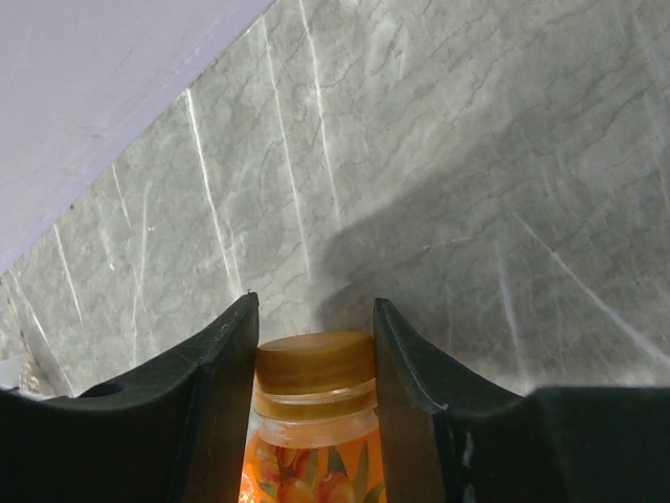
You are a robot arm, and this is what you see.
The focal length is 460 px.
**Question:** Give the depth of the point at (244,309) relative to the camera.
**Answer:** Roughly 127 mm

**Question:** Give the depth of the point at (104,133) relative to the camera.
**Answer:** Roughly 203 mm

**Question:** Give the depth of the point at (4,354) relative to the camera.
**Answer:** Roughly 379 mm

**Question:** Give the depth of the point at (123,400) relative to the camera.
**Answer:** Roughly 64 mm

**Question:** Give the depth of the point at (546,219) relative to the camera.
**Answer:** Roughly 118 mm

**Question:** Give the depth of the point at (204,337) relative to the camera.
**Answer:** Roughly 105 mm

